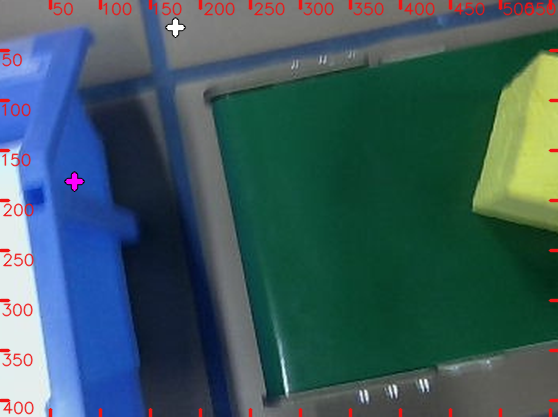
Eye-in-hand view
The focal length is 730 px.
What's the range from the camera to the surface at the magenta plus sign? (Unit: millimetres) Approximately 341 mm
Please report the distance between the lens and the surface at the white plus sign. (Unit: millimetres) Approximately 432 mm
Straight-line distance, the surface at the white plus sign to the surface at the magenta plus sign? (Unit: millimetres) Approximately 135 mm
